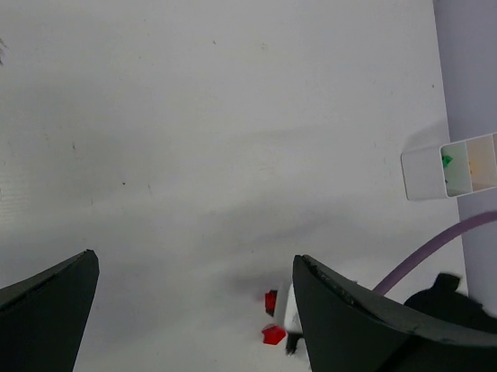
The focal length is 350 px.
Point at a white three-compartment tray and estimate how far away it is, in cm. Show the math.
Location: (467, 172)
Endpoints: (447, 144), (458, 196)
Size in pixels = √((458 - 447)² + (196 - 144)²) = 53 px
Real size ≈ 9.5 cm
Depth = focal length · real size / size in pixels = 350 · 9.5 / 53 = 62.7 cm
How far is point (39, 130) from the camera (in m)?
0.329
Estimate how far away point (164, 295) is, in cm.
39.2
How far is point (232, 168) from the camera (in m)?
0.447
